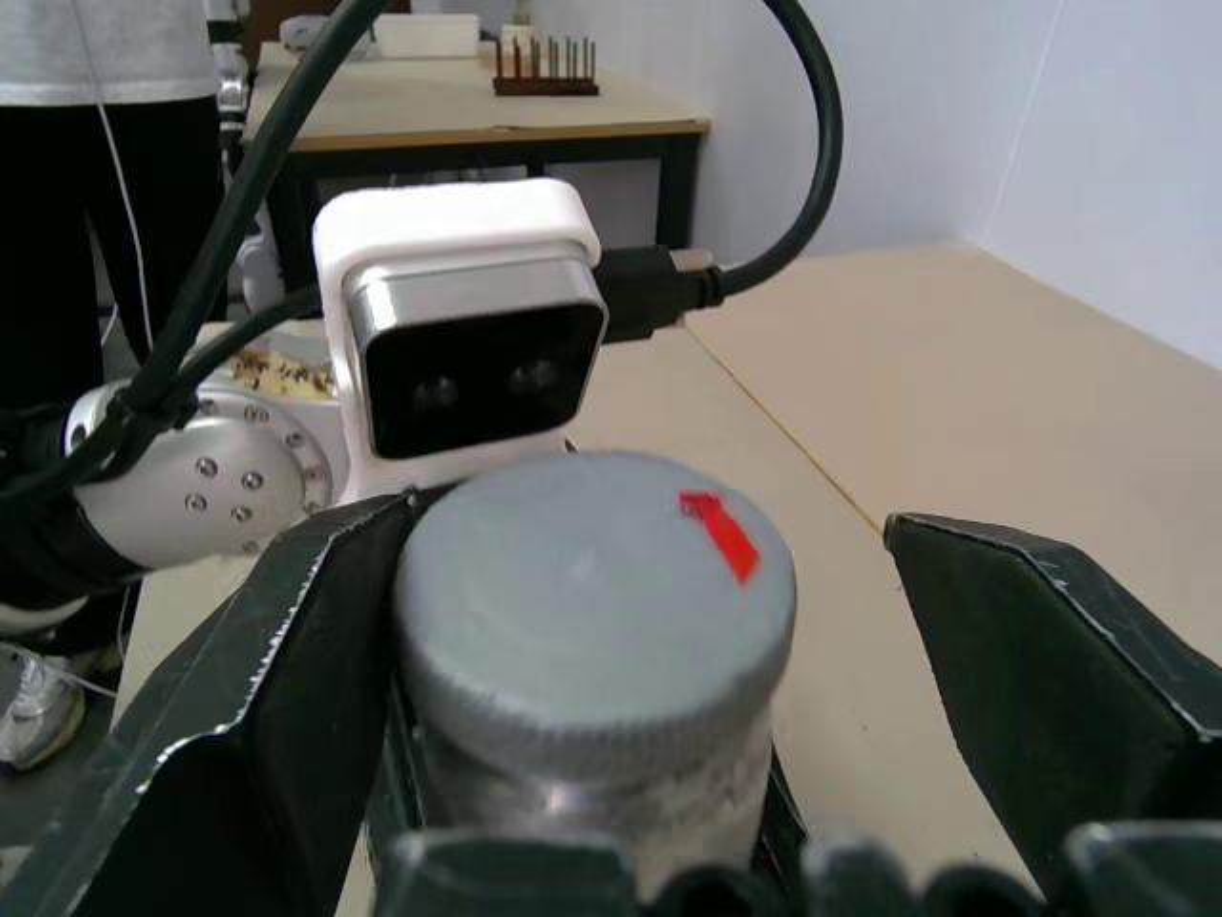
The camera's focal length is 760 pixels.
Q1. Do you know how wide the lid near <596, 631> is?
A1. Approx. 4.3cm.

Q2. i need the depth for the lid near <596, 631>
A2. Approx. 8.0cm.

